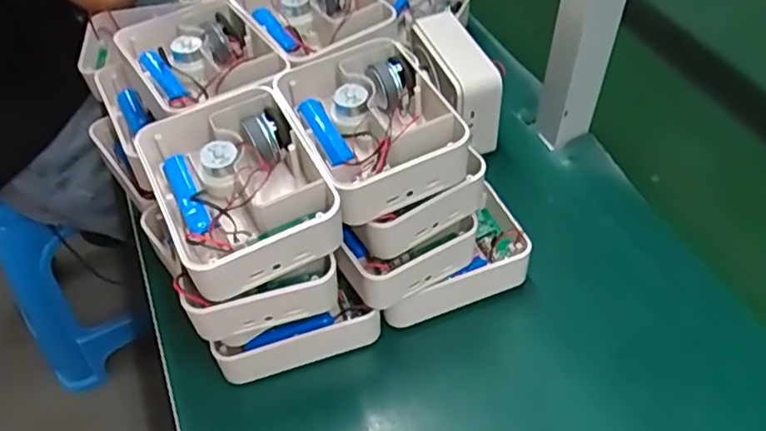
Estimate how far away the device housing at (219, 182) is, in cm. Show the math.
Edges: (205, 105), (281, 276)
True size ≈ 12.2 cm
Size in the image = √((281 − 205)² + (276 − 105)²) = 187 px
Focal length ≈ 650 px
Depth = focal length × true size ÷ size in the image = 650 × 12.2 ÷ 187 = 42.4 cm
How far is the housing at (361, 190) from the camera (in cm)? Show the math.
Edges: (341, 50), (420, 201)
True size ≈ 12.0 cm
Size in the image = √((420 − 341)² + (201 − 50)²) = 170 px
Depth = focal length × true size ÷ size in the image = 650 × 12.0 ÷ 170 = 45.9 cm
